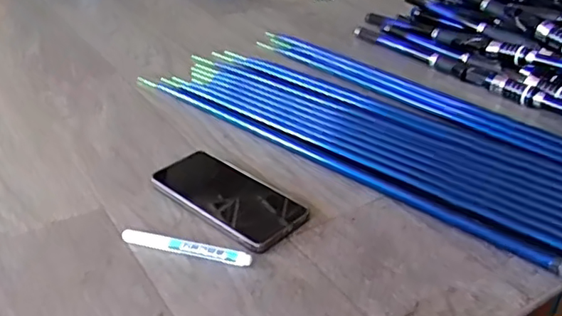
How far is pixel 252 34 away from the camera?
984mm

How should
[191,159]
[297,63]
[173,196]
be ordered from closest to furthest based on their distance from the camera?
[173,196] → [191,159] → [297,63]

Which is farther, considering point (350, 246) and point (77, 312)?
point (350, 246)

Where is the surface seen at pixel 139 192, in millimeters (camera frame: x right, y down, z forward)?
(-146, 36, 581)

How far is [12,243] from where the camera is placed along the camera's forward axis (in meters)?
0.509

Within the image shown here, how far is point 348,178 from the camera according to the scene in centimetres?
60.0

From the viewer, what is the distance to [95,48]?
93.5cm

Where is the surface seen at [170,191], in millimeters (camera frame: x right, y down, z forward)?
(-109, 33, 559)

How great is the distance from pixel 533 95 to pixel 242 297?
518mm

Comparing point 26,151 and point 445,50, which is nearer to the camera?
point 26,151

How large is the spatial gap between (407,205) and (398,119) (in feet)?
0.657

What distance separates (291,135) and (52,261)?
11.62 inches

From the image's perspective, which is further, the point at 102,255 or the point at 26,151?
the point at 26,151

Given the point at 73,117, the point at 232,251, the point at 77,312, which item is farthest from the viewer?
the point at 73,117

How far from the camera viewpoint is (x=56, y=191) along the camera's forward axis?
0.577 m

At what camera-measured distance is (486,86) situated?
2.621ft

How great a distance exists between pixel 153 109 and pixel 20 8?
0.500 meters

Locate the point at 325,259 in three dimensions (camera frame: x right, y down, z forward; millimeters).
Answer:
(39, 90, 498)

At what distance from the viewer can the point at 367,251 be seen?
1.660 ft

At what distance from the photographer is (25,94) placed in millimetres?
776

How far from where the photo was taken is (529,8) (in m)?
0.859

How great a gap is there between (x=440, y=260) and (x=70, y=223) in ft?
1.129

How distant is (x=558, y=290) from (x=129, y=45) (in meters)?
0.740
